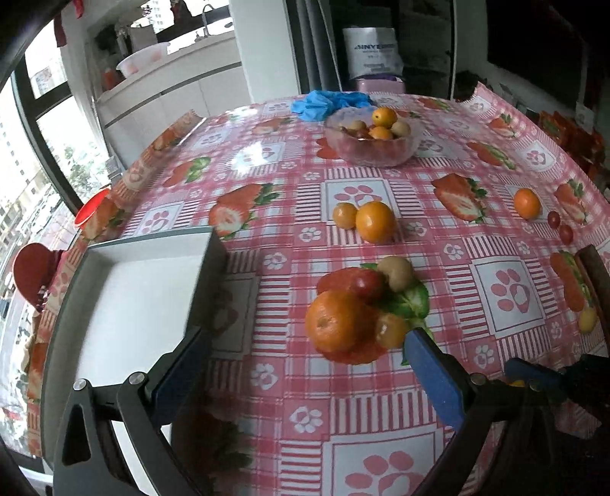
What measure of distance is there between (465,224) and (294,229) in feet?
0.55

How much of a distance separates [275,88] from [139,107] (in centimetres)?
90.9

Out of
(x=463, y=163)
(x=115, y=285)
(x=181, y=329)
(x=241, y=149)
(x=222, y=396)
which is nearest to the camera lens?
(x=222, y=396)

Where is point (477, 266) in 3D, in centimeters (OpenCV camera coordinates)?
(14.5, 0.5, 16.3)

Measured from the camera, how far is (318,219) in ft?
0.72

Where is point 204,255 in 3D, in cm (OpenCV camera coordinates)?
(-7.5, -0.4, 16.0)

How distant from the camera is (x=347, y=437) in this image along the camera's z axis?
110 mm

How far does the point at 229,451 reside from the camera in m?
0.11

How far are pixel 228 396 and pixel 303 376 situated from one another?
0.05 metres

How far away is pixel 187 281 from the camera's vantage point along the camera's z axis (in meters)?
0.19

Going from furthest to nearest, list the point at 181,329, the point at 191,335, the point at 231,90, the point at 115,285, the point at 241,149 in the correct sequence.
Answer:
1. the point at 231,90
2. the point at 241,149
3. the point at 115,285
4. the point at 181,329
5. the point at 191,335

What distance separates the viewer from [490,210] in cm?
19.9

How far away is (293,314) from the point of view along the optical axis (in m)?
0.16

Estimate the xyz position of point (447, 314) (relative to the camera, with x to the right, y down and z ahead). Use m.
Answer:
(0.102, 0.039, 0.146)

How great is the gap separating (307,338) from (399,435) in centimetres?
9.0

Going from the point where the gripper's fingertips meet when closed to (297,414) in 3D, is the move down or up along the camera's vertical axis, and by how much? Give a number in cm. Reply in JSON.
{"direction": "down", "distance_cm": 5.9}

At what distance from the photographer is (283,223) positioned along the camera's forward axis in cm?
22.0

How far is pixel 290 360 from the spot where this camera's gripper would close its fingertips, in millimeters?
35

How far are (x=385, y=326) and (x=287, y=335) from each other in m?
0.07

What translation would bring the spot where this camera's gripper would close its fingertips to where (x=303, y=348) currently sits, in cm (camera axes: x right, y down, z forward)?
(-0.3, 2.3, 1.8)

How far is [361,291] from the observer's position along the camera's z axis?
0.495ft

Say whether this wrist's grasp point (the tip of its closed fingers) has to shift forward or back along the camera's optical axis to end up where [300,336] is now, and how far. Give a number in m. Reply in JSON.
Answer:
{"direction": "forward", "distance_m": 0.024}

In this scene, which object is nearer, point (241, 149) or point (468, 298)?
point (468, 298)

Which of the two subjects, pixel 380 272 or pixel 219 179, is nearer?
pixel 380 272

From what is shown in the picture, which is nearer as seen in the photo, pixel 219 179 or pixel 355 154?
pixel 355 154

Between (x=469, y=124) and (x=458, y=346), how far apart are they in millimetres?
463

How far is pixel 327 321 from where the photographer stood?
128 mm
